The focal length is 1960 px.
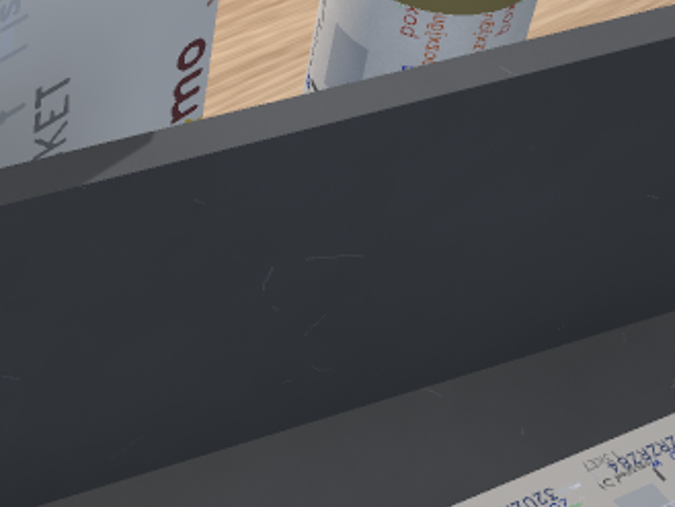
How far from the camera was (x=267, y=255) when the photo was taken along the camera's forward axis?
455 millimetres

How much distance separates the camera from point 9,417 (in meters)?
0.456

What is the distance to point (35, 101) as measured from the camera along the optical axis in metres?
0.438

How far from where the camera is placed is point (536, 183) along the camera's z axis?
484 mm

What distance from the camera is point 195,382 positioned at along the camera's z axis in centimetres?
48.1

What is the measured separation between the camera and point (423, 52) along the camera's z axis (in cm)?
52.2

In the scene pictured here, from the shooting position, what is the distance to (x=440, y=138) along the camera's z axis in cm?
45.2

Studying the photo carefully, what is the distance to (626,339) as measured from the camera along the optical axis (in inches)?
21.92
